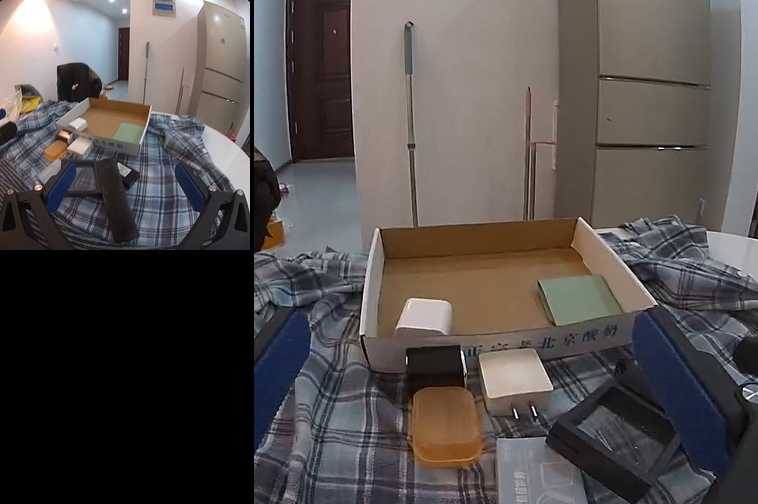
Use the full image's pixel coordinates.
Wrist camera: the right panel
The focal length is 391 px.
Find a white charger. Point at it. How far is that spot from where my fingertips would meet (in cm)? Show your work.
Where the fingertips would meet: pixel (470, 298), depth ≈ 13.1 cm
White charger: pixel (423, 317), depth ≈ 30.2 cm
Forward = object depth - fingertip depth = 30.2 - 13.1 = 17.1 cm
Right of the fingertips ≈ -3.8 cm
Down from the fingertips ≈ 6.3 cm
Total distance = √(forward² + right² + down²) = √(17.1² + (-3.8)² + 6.3²) = 18.6 cm
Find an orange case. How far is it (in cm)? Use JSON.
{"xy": [445, 417], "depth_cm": 21.0}
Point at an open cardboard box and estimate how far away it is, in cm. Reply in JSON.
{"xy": [606, 260], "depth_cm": 38.3}
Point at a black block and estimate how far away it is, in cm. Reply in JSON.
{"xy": [436, 365], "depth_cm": 24.8}
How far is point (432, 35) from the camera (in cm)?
160.5
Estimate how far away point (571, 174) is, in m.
1.62
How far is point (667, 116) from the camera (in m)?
1.33
